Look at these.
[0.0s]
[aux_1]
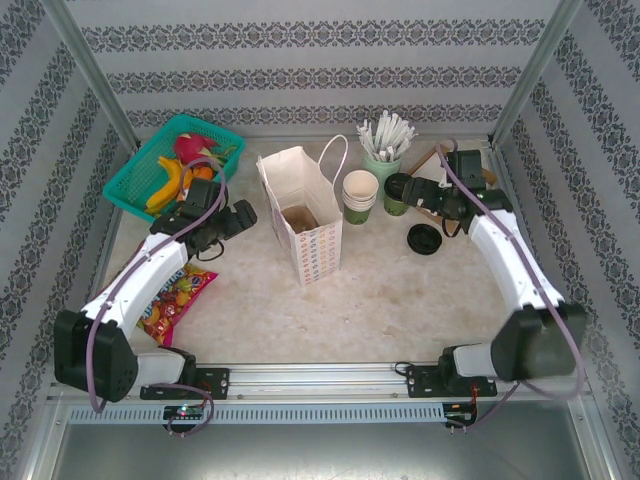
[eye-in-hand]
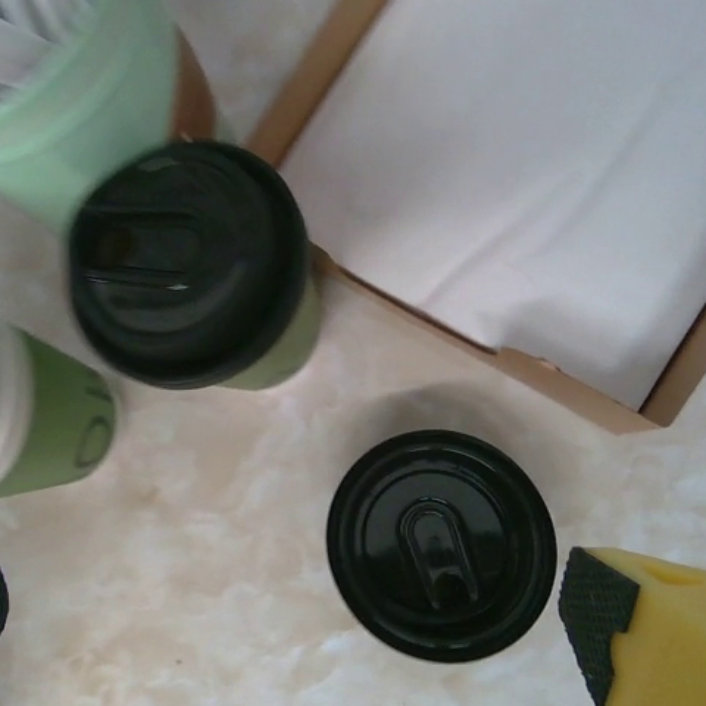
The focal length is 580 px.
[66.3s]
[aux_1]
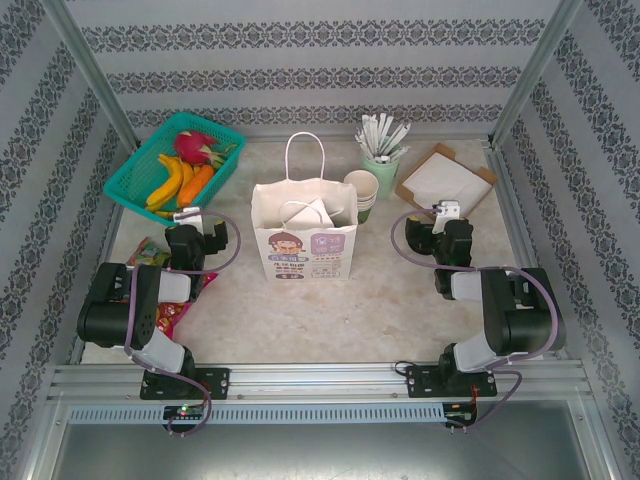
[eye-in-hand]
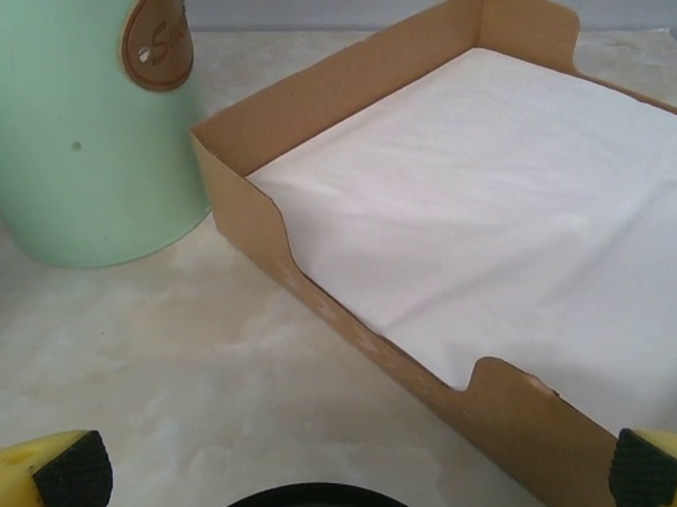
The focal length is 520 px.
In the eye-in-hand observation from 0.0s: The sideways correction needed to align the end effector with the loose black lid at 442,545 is 6.8 cm to the right.
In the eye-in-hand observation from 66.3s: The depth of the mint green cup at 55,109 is 17.7 cm.
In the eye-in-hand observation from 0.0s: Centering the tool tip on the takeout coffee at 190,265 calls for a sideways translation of 3.0 cm to the left.
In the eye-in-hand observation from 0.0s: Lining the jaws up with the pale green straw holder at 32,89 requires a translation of 7.5 cm to the left and 7.1 cm up.
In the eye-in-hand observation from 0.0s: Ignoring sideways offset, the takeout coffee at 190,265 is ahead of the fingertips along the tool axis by 11.4 cm.
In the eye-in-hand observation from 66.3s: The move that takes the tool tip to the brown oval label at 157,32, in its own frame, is 7.4 cm to the left, 6.5 cm up and 13.7 cm forward.
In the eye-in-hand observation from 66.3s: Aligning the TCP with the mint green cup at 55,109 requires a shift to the left.
